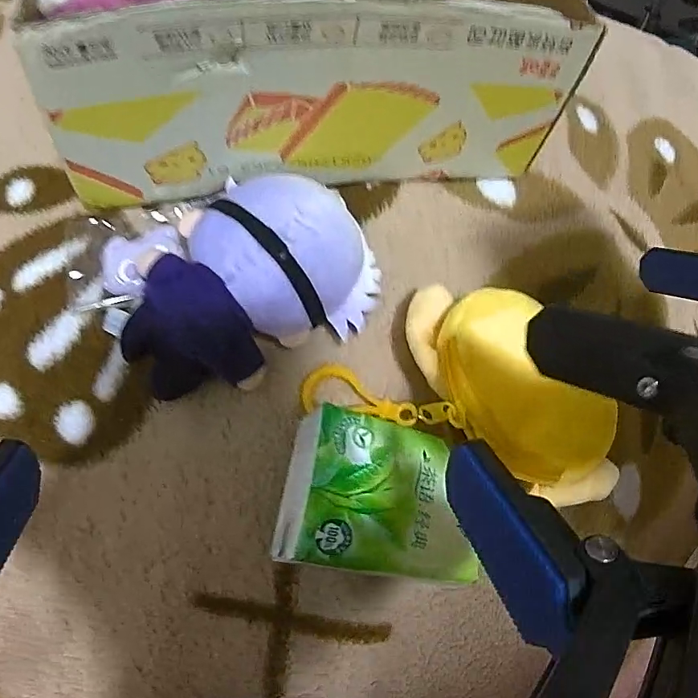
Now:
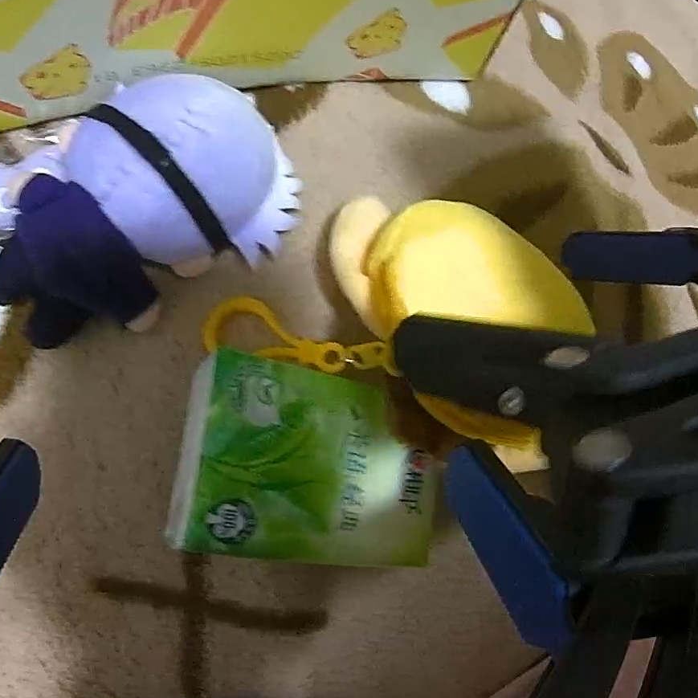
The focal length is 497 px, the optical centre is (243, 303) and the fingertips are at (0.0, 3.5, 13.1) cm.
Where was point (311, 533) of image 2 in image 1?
[392, 548]
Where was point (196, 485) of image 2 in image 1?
[305, 509]
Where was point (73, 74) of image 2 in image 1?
[190, 165]
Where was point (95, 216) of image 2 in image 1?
[221, 293]
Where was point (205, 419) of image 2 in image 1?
[314, 458]
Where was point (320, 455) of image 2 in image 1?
[400, 488]
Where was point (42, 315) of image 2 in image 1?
[163, 372]
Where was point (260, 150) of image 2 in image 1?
[354, 245]
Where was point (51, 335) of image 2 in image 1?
[172, 389]
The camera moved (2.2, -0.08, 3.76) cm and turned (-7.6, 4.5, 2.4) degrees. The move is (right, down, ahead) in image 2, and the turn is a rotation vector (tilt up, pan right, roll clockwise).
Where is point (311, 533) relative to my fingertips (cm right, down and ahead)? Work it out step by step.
In image 1: (392, 548)
Lens distortion: too large to triangulate
Depth by eye ≈ 11.7 cm
Right of the camera ≈ 1.7 cm
Down from the camera ≈ 5.9 cm
Offset = (right, down, depth) - fingertips = (1.7, 5.9, 11.7) - (0.0, 3.5, 13.1) = (1.7, 2.4, -1.4) cm
If I closed now, would that point be between the fingertips? no
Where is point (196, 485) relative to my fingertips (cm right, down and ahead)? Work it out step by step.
In image 1: (305, 509)
Lens distortion: too large to triangulate
Depth by eye ≈ 11.5 cm
Right of the camera ≈ -1.2 cm
Down from the camera ≈ 4.4 cm
Offset = (right, down, depth) - fingertips = (-1.2, 4.4, 11.5) - (0.0, 3.5, 13.1) = (-1.2, 0.9, -1.6) cm
If I closed now, would that point be between the fingertips? yes
